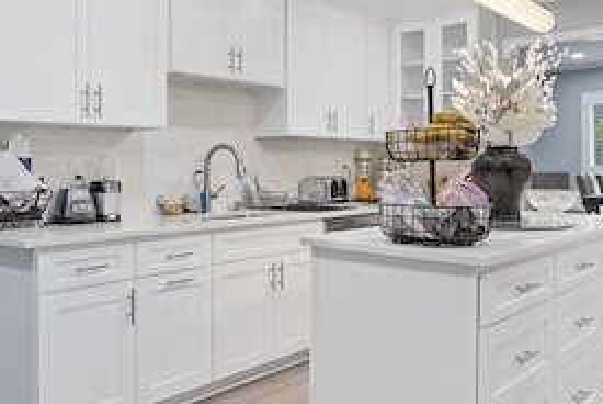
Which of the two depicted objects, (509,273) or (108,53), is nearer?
(509,273)

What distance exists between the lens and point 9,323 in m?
2.65

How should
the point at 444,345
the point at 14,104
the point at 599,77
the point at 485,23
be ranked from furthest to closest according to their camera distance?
the point at 599,77
the point at 485,23
the point at 14,104
the point at 444,345

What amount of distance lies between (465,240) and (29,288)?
1679mm

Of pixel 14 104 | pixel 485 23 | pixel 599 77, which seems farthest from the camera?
pixel 599 77

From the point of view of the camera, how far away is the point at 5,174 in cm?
289

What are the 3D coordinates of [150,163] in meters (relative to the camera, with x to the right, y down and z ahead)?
(-0.91, -0.23, 3.79)

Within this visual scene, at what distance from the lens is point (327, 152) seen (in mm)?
5156

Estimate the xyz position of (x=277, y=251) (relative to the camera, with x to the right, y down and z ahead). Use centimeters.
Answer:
(-14, 27, 360)

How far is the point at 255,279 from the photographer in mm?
3496

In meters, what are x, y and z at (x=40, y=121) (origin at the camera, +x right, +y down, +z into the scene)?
(-1.20, -0.37, 2.89)

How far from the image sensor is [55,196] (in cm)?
324

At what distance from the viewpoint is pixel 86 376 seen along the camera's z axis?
2701 millimetres

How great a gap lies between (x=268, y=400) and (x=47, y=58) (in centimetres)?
199

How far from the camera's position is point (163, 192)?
12.7ft

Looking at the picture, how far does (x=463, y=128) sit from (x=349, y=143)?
3195mm

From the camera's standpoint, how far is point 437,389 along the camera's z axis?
6.50ft

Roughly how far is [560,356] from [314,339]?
0.92 metres

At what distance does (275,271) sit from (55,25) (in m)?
1.71

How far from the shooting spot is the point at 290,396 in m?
3.38

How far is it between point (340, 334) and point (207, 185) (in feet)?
6.71

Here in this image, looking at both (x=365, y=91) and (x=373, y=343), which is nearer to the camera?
(x=373, y=343)

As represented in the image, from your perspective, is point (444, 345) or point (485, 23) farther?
point (485, 23)
